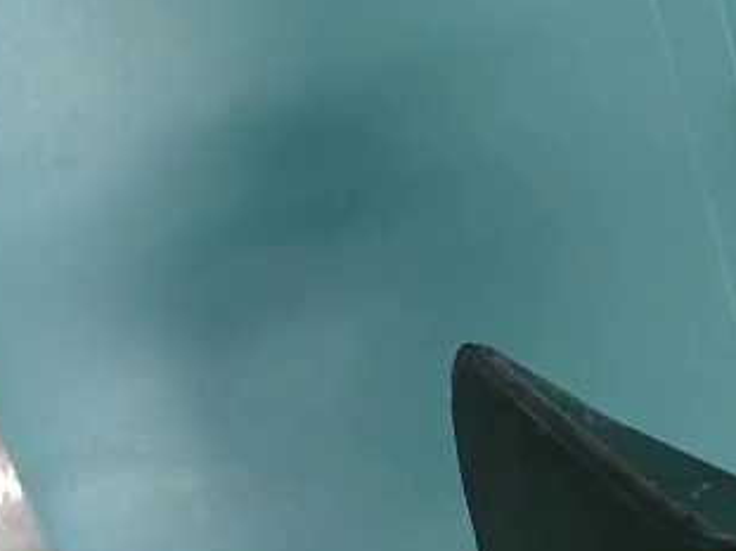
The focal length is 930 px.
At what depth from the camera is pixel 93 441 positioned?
0.923 ft

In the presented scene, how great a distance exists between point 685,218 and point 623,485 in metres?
0.233

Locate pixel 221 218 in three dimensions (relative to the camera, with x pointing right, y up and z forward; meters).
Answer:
(-0.045, 0.017, 0.279)

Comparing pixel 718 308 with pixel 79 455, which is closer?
pixel 79 455

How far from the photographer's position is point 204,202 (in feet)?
0.908

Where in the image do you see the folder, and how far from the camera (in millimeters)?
(420,152), 289 millimeters

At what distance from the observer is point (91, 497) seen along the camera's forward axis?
0.932 feet

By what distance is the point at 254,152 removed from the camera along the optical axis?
27.8cm

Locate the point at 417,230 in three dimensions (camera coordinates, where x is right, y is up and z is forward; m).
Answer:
(0.014, 0.014, 0.293)

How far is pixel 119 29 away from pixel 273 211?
0.071m

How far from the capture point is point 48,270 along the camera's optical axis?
0.886 ft

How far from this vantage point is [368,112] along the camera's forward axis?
0.283m

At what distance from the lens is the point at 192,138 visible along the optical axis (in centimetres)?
27.3

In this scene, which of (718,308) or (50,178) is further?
(718,308)

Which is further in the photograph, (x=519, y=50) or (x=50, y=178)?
(x=519, y=50)

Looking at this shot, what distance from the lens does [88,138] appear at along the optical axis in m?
0.266

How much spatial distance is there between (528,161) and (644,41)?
51 millimetres

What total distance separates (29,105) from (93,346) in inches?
2.97
